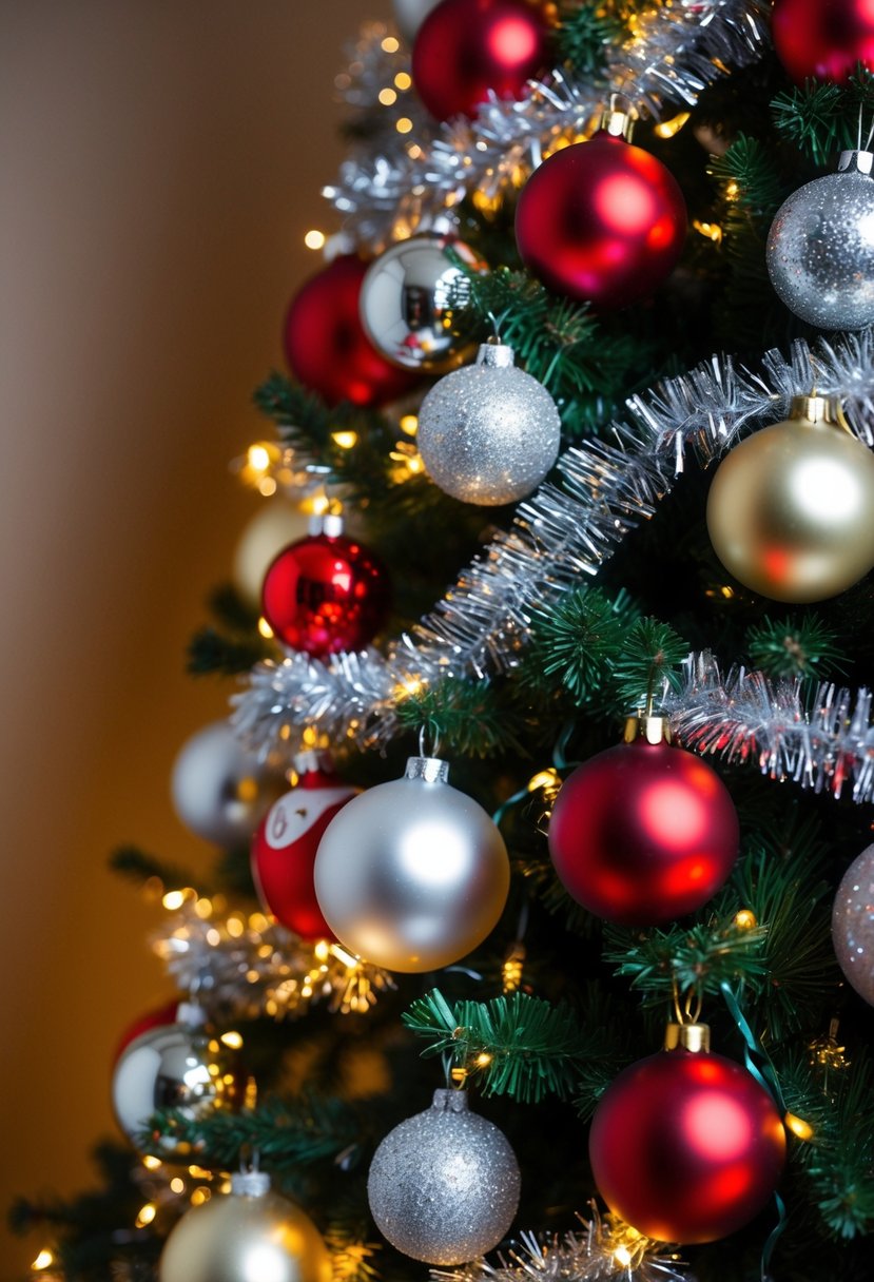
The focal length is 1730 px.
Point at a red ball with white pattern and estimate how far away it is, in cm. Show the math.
Position in the image: (297, 847)
Opposite edges: (284, 925), (314, 753)
Span in the image = √((314 - 284)² + (925 - 753)²) = 175 px
Real span ≈ 7.5 cm
Depth = focal length × real span / span in the image = 1730 × 7.5 / 175 = 74.1 cm
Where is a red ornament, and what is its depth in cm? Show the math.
Position in the image: (687, 1145)
Opposite edges: (593, 1132), (782, 1161)
Span in the image = √((782 - 593)² + (1161 - 1132)²) = 191 px
Real span ≈ 6.6 cm
Depth = focal length × real span / span in the image = 1730 × 6.6 / 191 = 59.8 cm
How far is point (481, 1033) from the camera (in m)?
0.63
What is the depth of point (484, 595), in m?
0.70
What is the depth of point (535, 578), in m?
0.69
